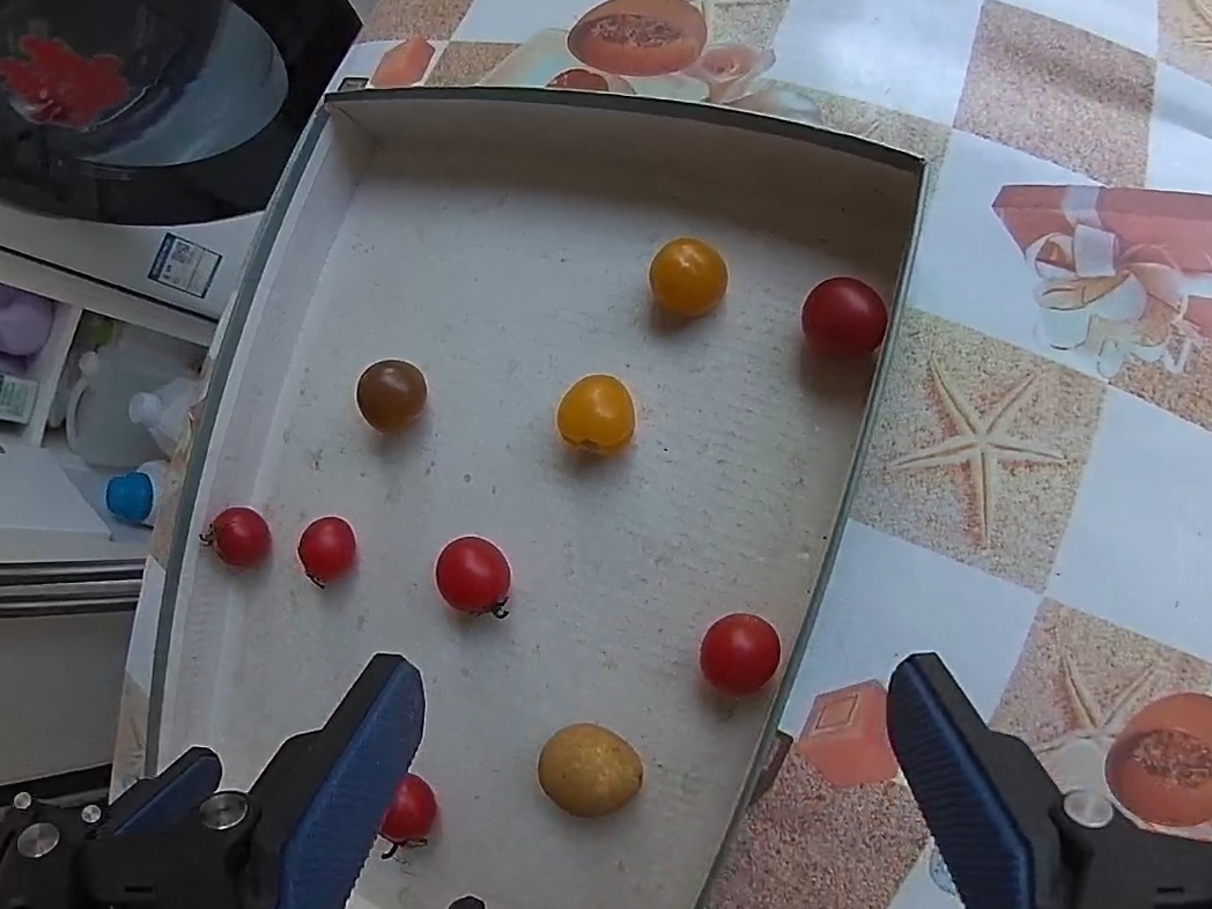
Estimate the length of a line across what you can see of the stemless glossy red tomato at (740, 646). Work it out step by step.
True size ≈ 2.1 cm
Endpoints: (740, 613), (740, 694)
Size in the image = 694 − 613 = 81 px
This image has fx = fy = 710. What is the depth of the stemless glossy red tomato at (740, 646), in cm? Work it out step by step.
Distance = focal length × true size / size in the image = 710 × 2.1 / 81 = 18.4 cm
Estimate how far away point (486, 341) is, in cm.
22.0
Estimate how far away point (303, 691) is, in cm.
22.9
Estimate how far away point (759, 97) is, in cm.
20.7
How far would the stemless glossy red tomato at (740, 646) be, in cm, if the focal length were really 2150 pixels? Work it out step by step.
Distance = focal length × true size / size in the image = 2150 × 2.1 / 81 = 55.7 cm
